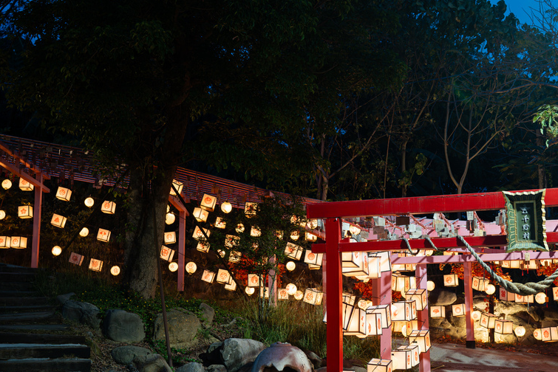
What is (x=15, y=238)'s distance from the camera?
11.8 m

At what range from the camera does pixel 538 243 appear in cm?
479

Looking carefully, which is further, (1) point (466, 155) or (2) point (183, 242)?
(1) point (466, 155)

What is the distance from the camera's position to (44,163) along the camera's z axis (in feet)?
37.4

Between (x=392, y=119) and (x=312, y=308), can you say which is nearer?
(x=312, y=308)

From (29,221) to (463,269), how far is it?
1178cm

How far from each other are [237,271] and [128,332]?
5.42 meters

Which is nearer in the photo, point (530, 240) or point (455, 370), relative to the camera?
point (530, 240)

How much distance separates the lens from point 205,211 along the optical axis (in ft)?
39.2

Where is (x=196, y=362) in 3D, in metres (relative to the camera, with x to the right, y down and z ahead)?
(-1.31, 2.80, 8.72)

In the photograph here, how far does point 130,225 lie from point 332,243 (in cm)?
571

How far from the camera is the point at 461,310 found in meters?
13.3

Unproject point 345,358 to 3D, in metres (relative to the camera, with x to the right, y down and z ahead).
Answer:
(1.13, 2.93, 9.19)

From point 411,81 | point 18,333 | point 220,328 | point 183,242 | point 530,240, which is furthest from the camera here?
point 411,81

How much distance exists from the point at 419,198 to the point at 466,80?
953 centimetres

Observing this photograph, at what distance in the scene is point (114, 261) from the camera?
1630 centimetres

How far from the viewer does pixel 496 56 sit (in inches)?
560

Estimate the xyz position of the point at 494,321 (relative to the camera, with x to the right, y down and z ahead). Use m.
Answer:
(4.80, 3.02, 11.92)

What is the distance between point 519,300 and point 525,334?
1.29 metres

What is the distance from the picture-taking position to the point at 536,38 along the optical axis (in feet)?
33.8

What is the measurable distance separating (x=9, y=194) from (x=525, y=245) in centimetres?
1433

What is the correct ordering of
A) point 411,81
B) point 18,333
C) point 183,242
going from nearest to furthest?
1. point 18,333
2. point 183,242
3. point 411,81

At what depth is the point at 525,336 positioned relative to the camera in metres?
14.7
